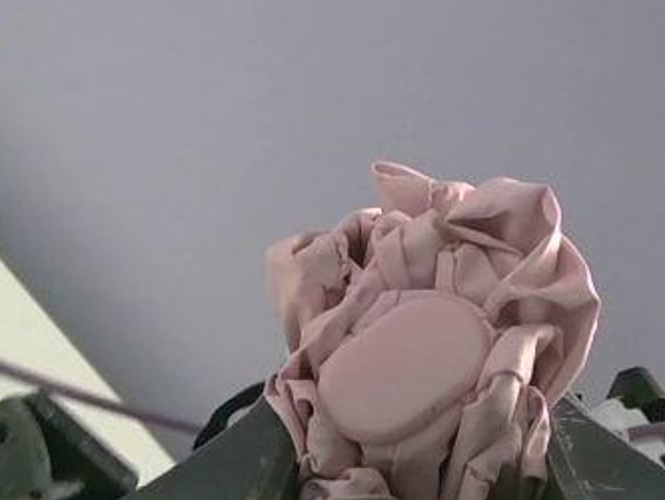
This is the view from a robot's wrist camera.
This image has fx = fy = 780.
Operator: Compute the real length of the round tip cap located at <404, 371>. Answer in millimeters. Leave out the unit.
Robot: 25
Operator: Tell me how far into the scene the round tip cap located at <404, 371> sits, measured from the camera. Answer in millimeters. Leave out the unit.
Robot: 107
